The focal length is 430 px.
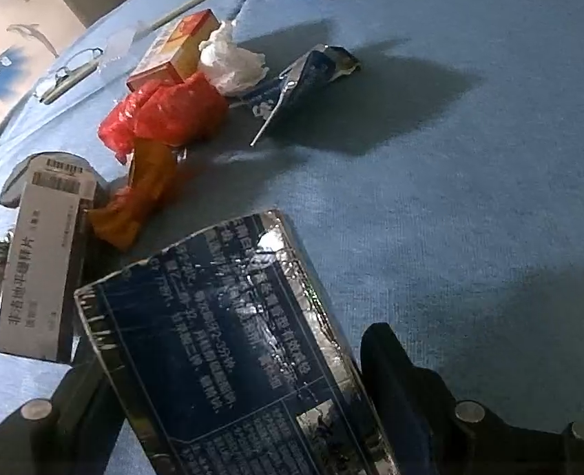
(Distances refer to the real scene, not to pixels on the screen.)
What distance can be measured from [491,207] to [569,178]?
41 millimetres

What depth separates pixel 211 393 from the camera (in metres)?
0.09

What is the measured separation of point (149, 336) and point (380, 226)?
4.82 inches

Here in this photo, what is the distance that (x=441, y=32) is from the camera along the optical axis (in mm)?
242

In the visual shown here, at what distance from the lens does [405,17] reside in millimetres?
265

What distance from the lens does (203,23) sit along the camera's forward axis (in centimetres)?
29.1

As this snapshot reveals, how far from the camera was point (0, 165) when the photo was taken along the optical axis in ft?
1.45

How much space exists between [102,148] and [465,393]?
329 mm

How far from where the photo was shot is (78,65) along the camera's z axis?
50.8cm

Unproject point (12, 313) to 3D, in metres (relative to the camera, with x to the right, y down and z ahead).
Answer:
(-0.136, 0.040, 0.173)

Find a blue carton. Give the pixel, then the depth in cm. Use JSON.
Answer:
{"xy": [235, 382], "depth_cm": 9.0}

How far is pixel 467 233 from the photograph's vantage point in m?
0.17

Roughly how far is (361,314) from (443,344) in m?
0.04

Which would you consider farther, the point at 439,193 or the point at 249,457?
the point at 439,193

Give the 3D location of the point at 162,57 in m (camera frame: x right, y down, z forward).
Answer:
(-0.092, -0.130, 0.276)

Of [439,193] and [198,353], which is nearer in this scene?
[198,353]

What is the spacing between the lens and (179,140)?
24.7cm

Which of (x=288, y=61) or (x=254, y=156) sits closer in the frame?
(x=254, y=156)
